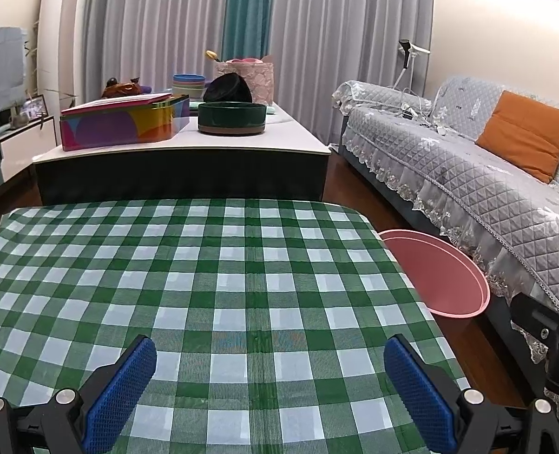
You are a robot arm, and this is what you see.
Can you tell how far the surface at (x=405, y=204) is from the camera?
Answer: 1110 mm
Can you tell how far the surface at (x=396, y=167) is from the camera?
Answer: 1172 mm
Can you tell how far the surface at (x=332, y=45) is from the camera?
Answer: 1914 mm
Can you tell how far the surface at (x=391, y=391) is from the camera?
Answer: 212 mm
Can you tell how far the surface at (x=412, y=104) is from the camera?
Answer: 1718 mm
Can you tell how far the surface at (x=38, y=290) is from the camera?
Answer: 259 mm
